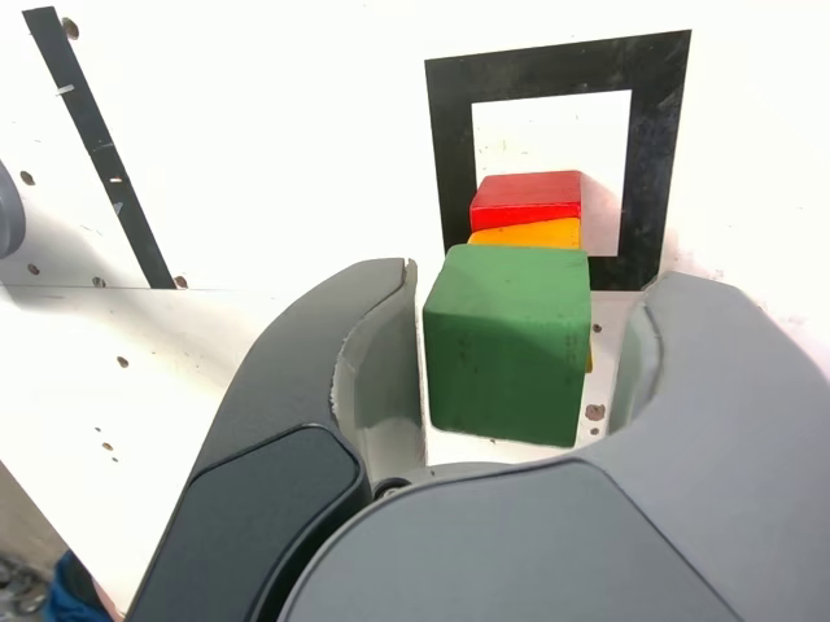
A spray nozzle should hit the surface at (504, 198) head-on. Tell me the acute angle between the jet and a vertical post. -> 89°
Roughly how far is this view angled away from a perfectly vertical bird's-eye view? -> 36°
